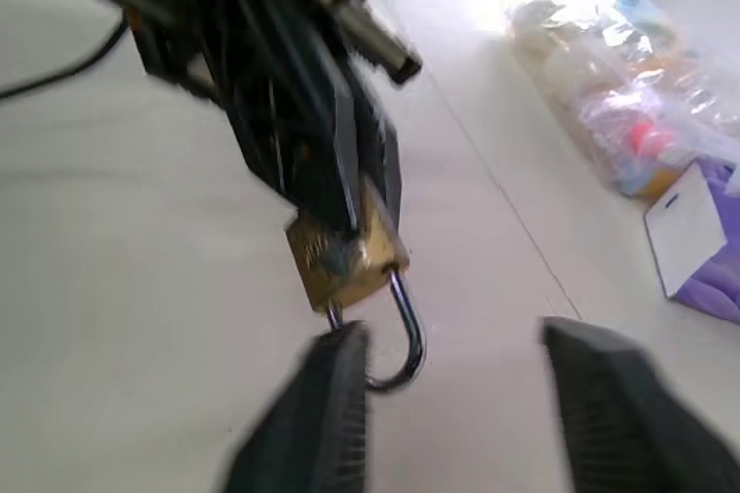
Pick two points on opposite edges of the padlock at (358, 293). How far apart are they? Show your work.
Physical size ≈ 2.1 cm
Endpoints: (318, 312), (402, 273)
Size in pixels = √((402 - 318)² + (312 - 273)²) = 93 px
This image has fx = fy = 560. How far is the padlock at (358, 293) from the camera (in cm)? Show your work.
Depth = focal length · physical size / size in pixels = 560 · 2.1 / 93 = 12.6 cm
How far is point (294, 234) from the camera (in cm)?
13.0
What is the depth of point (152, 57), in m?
0.150
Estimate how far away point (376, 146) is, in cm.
12.7
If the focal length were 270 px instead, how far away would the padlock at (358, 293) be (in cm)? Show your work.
Depth = focal length · physical size / size in pixels = 270 · 2.1 / 93 = 6.1 cm
